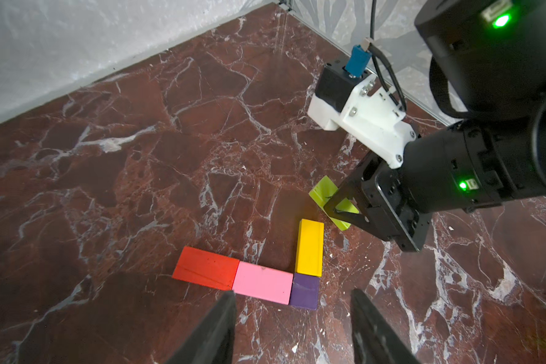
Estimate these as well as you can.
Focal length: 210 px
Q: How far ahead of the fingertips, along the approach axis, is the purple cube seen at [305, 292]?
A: 9 cm
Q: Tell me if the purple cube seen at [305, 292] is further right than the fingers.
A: yes
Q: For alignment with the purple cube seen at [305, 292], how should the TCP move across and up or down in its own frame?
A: right 1 cm / down 11 cm
